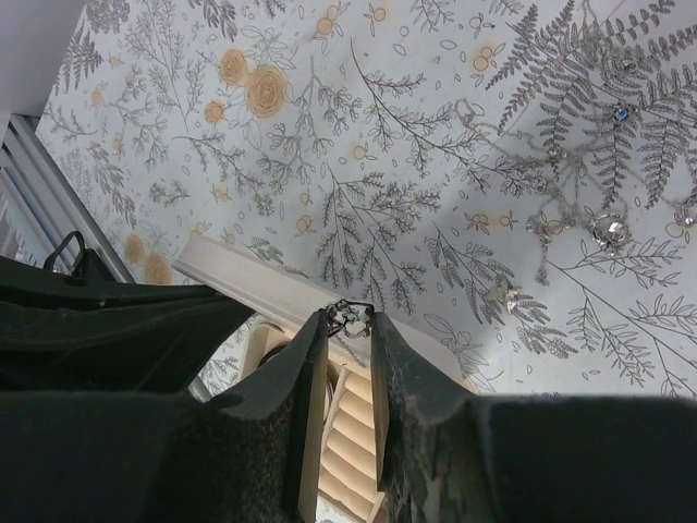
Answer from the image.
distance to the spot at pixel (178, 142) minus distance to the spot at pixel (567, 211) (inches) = 5.5
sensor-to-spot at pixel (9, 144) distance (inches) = 20.1
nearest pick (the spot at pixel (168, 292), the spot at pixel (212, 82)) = spot at pixel (168, 292)
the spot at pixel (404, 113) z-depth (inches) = 10.9
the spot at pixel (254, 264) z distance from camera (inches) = 8.2
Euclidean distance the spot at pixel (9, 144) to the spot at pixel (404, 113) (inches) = 20.1
